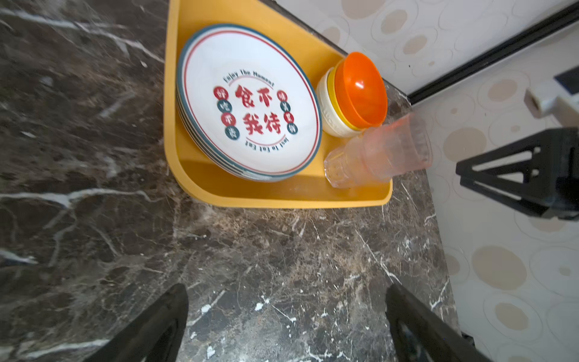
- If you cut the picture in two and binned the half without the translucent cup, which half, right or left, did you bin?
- left
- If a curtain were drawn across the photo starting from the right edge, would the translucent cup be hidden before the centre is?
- yes
